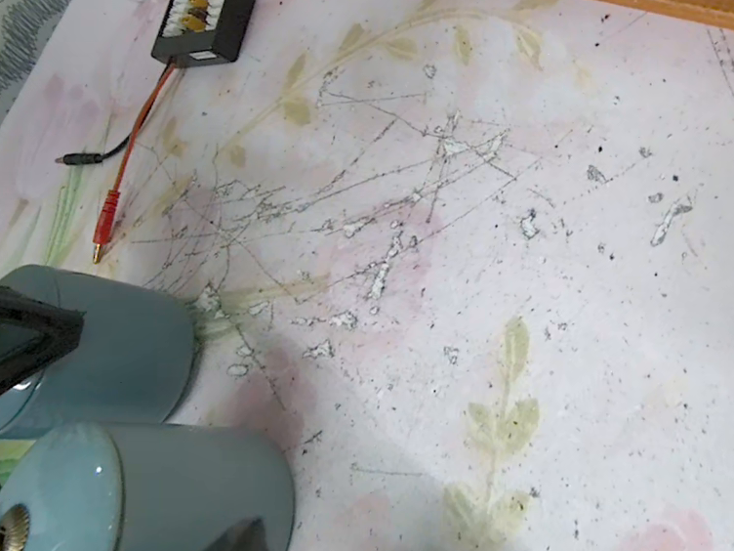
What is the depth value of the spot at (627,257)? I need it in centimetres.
25.7 cm, roughly.
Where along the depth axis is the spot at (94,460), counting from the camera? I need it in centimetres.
Looks like 29.3 cm.
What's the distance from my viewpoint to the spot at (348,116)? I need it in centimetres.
Estimated at 39.0 cm.
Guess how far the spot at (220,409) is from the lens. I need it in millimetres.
It's about 402 mm away.
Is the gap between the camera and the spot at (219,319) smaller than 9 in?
No.
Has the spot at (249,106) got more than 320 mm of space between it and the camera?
Yes.
